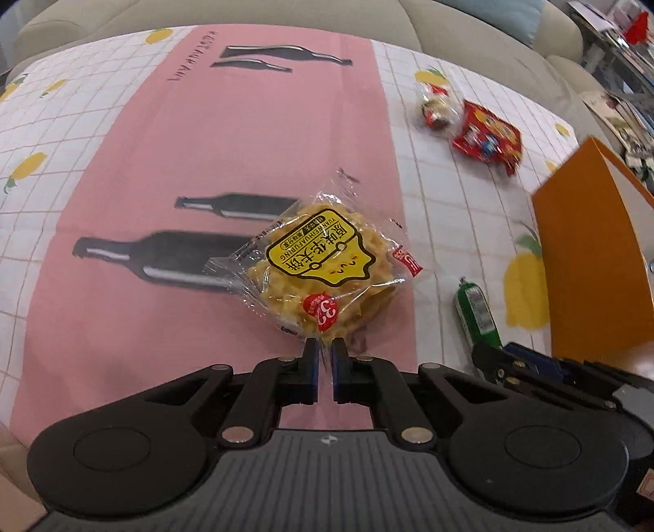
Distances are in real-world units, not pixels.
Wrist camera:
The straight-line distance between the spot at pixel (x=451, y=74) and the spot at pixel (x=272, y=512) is 0.551 metres.
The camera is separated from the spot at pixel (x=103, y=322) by 0.161 metres.
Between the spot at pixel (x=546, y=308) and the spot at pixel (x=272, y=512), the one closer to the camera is the spot at pixel (x=272, y=512).
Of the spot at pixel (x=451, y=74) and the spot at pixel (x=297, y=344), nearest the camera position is the spot at pixel (x=297, y=344).
